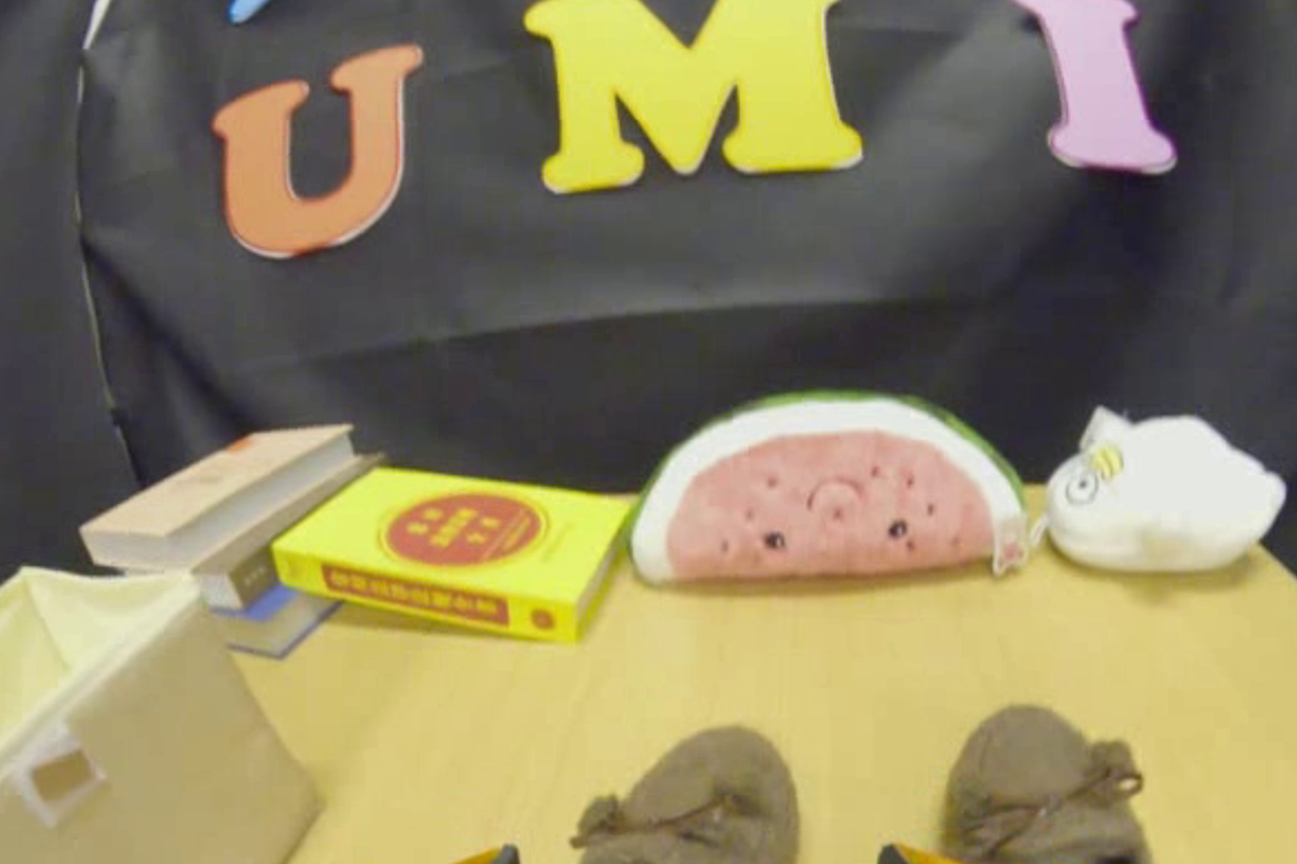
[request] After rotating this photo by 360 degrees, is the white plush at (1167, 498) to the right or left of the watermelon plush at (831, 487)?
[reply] Right.
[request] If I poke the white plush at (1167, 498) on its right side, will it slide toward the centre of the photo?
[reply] Yes.
